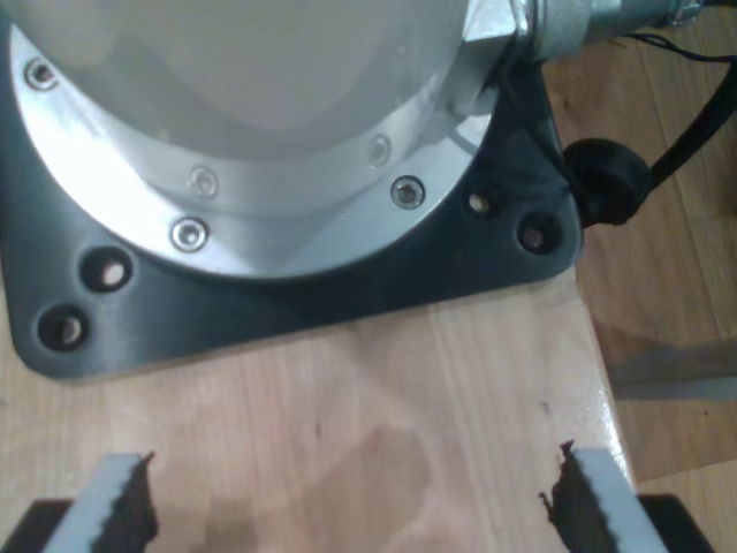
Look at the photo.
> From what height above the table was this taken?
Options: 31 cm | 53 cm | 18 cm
18 cm
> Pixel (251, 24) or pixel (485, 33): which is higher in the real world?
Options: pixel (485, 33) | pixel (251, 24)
pixel (251, 24)
